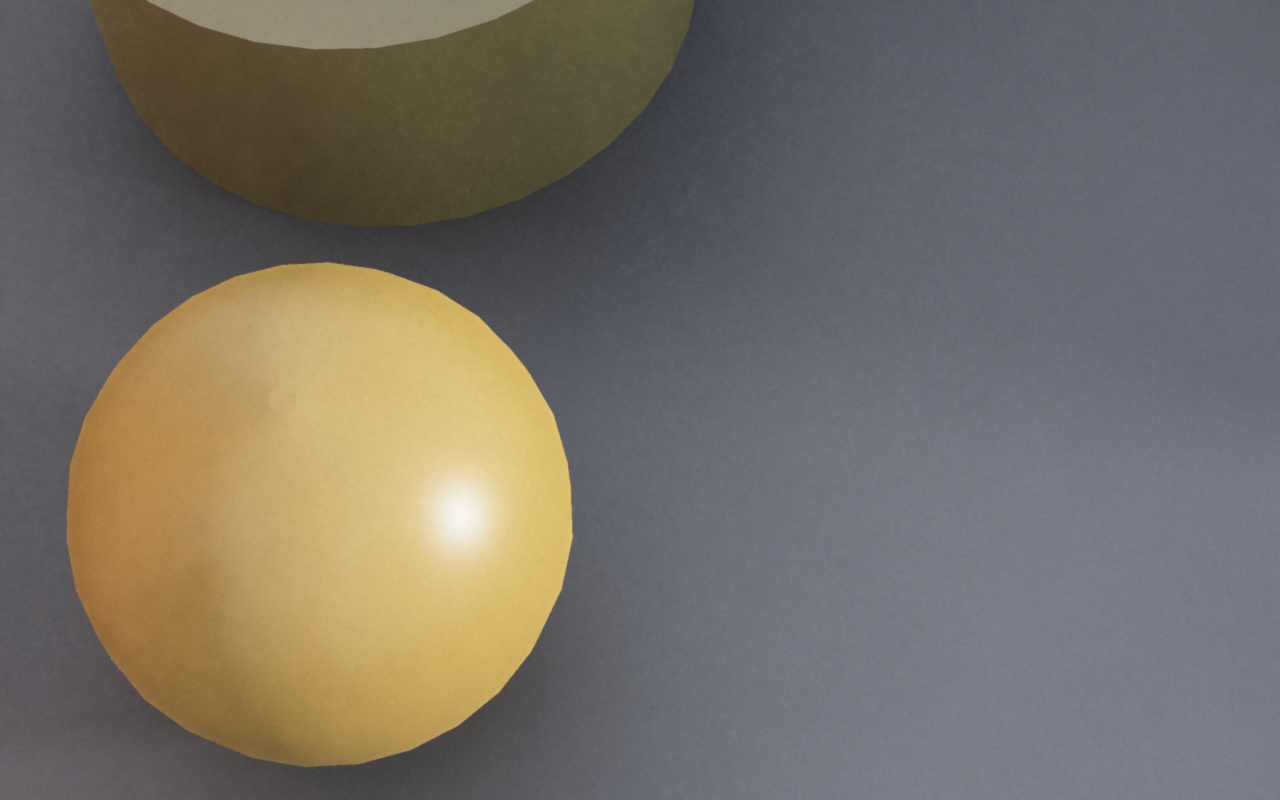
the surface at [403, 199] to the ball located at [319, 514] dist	3.8 in
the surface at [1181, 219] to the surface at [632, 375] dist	3.5 in
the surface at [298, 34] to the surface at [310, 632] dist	3.7 in
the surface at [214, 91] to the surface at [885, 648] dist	5.0 in
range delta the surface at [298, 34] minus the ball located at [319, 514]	2.0 in
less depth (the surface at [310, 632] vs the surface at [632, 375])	the surface at [310, 632]
